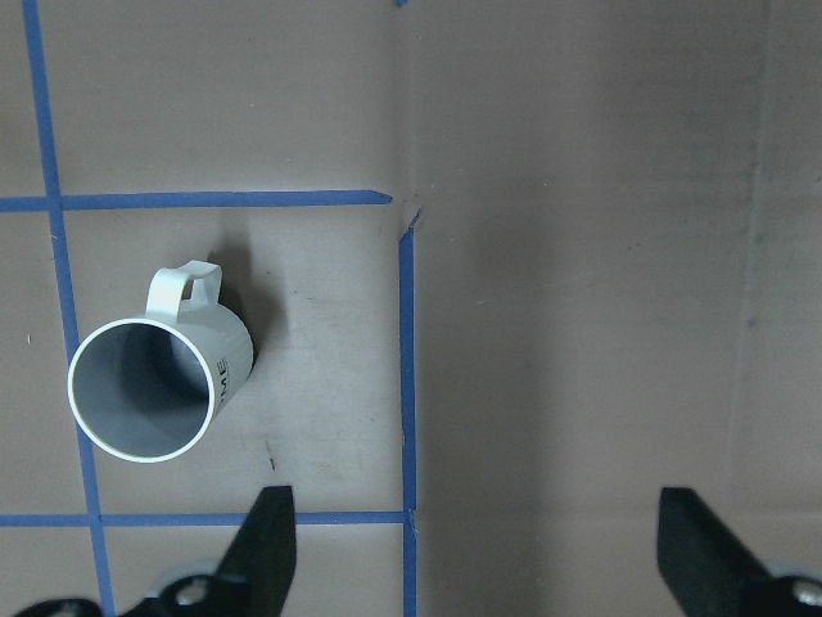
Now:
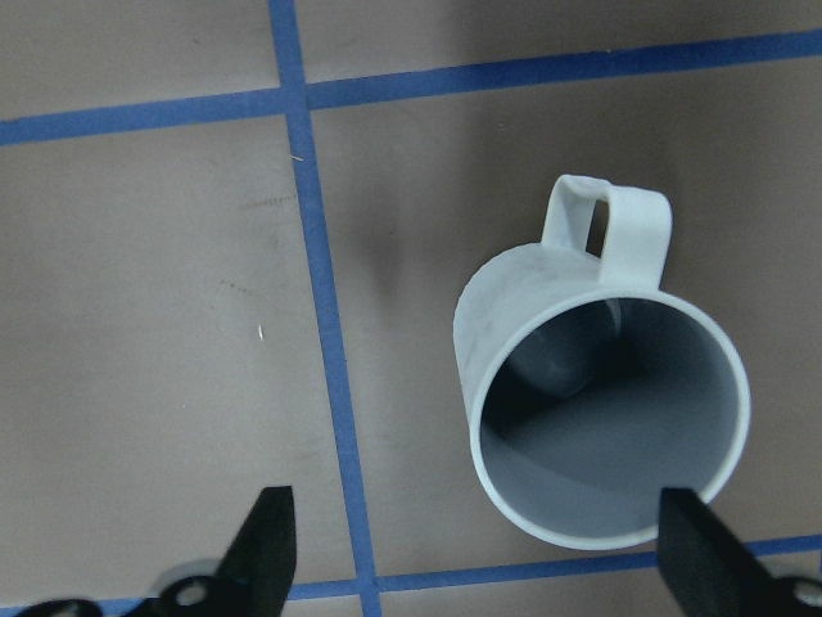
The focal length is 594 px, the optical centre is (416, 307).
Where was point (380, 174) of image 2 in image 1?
[104, 255]
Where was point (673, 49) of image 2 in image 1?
[274, 201]
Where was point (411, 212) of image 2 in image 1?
[122, 279]
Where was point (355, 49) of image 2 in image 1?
[91, 185]
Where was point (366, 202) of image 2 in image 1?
[95, 271]
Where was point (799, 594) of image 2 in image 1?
on the gripper
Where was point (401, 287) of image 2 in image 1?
hidden
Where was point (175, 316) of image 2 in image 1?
out of view
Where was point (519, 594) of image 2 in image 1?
[195, 543]
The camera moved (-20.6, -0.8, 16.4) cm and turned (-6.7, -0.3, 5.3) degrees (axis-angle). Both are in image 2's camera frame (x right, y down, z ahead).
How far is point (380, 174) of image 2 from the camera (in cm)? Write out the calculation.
In image 1: (104, 255)
Lens distortion: small
Without the rotation = (104, 255) rotated by (6.7, 0.3, -5.3) degrees = (97, 214)
Disparity in x = 97 - 380 = -283 px
Pixels from centre = 97 - 416 = -319 px
Depth = (focal length * move right - pixels from centre * move ahead) / disparity = (594 * (-20.6) - (-319) * 16.4) / (-283) = (-12236.4 - (-5231.6)) / (-283) = -7004.8 / (-283) = 24.8 cm
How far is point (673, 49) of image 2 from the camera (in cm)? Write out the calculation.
In image 1: (274, 201)
Lens distortion: small
Without the rotation = (274, 201) rotated by (6.7, 0.3, -5.3) degrees = (261, 142)
Disparity in x = 261 - 673 = -412 px
Pixels from centre = 261 - 416 = -155 px
Depth = (focal length * move right - pixels from centre * move ahead) / disparity = (594 * (-20.6) - (-155) * 16.4) / (-412) = (-12236.4 - (-2542)) / (-412) = -9694.4 / (-412) = 23.5 cm
